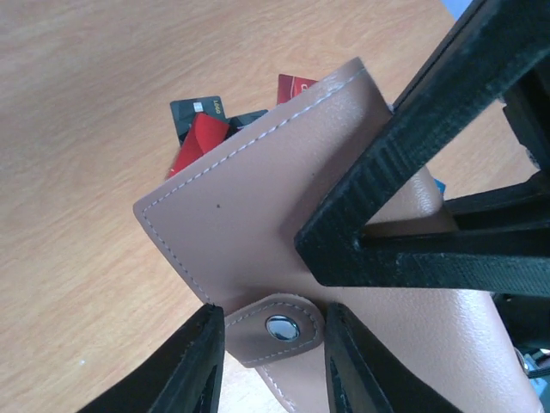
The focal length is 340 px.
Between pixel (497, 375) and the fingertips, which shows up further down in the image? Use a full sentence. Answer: Pixel (497, 375) is further down in the image.
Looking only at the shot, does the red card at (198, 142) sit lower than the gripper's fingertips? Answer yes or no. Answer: No.
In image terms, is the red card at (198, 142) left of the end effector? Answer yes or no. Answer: yes
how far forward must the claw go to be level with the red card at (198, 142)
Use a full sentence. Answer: The remaining forward travel before the fingers are even with the red card at (198, 142) is 0.273 metres.
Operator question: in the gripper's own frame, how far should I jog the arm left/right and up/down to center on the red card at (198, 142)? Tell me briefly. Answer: Go 0.083 metres to the left and 0.024 metres down.
